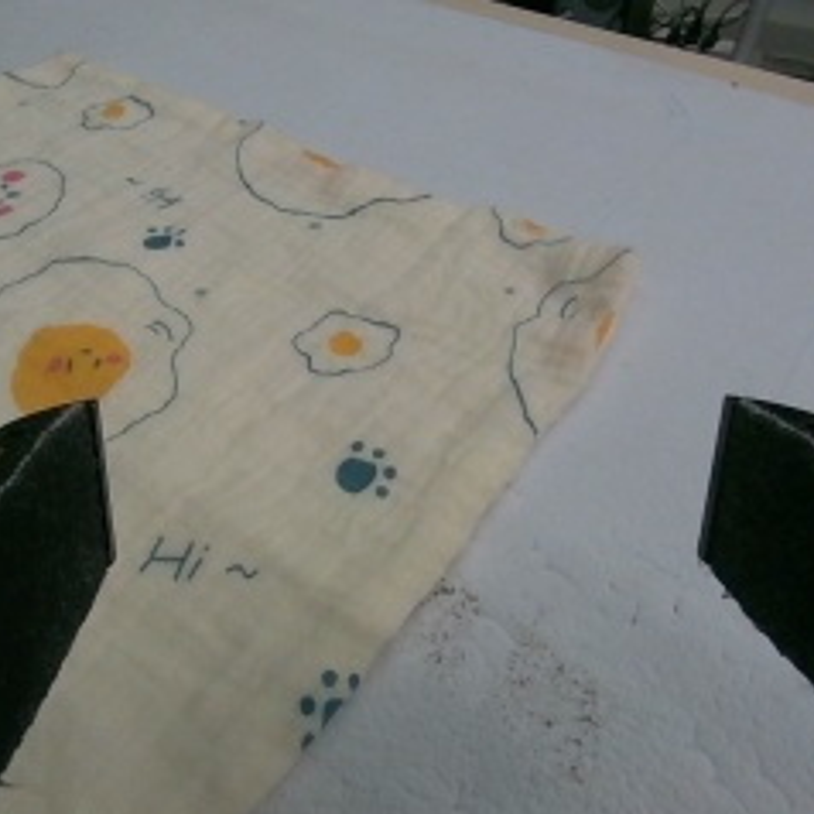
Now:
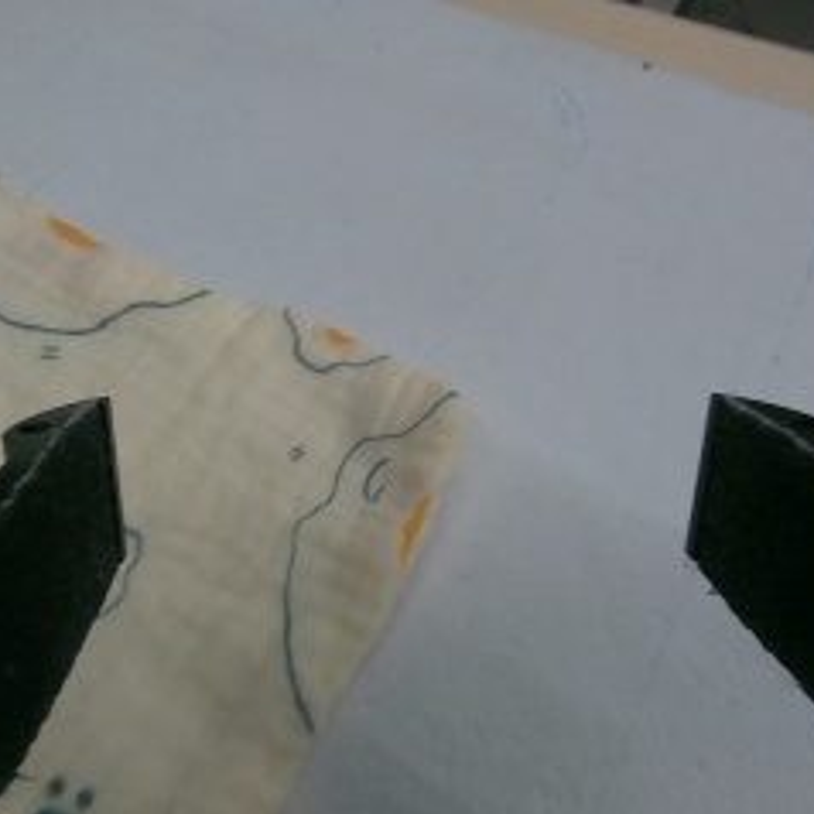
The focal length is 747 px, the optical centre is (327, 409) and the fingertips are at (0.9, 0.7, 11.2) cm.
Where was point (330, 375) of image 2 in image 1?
[528, 250]
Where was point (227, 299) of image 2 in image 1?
[444, 201]
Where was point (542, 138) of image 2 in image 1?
[661, 122]
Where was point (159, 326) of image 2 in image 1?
[396, 214]
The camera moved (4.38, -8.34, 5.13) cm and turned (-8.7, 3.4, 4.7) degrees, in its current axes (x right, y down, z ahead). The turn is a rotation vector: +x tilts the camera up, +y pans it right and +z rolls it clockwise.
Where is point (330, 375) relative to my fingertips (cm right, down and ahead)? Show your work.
In image 1: (528, 250)
Lens distortion: small
With the camera's turn undone = (528, 250) rotated by (8.7, -3.4, -4.7) degrees = (471, 115)
Disparity in y = 115 - 375 = -260 px
Pixels from centre = 115 - 409 = -294 px
Depth = (focal length * move down - pixels from centre * move ahead) / disparity = (747 * (-8.34) - (-294) * 5.13) / (-260) = (-6229.98 - (-1508.22)) / (-260) = -4721.76 / (-260) = 18.2 cm
Right of the camera = (x - centre x) * depth / focal length = (330 - 327) * 18.2 / 747 = 0.1 cm
Down from the camera = (y - centre y) * depth / focal length = (375 - 409) * 18.2 / 747 = -0.8 cm
From the fingertips = (right, down, depth) - fingertips = (0.1, -0.8, 18.2) - (0.9, 0.7, 11.2) = (-0.8, -1.5, 7.0) cm
Between the fingers? no
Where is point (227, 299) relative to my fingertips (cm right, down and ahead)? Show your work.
In image 1: (444, 201)
Lens distortion: small
With the camera's turn undone = (444, 201) rotated by (8.7, -3.4, -4.7) degrees = (381, 67)
Disparity in y = 67 - 299 = -232 px
Pixels from centre = 67 - 409 = -342 px
Depth = (focal length * move down - pixels from centre * move ahead) / disparity = (747 * (-8.34) - (-342) * 5.13) / (-232) = (-6229.98 - (-1754.46)) / (-232) = -4475.52 / (-232) = 19.3 cm
Right of the camera = (x - centre x) * depth / focal length = (227 - 327) * 19.3 / 747 = -2.6 cm
Down from the camera = (y - centre y) * depth / focal length = (299 - 409) * 19.3 / 747 = -2.8 cm
From the fingertips = (right, down, depth) - fingertips = (-2.6, -2.8, 19.3) - (0.9, 0.7, 11.2) = (-3.5, -3.5, 8.1) cm
Between the fingers? no
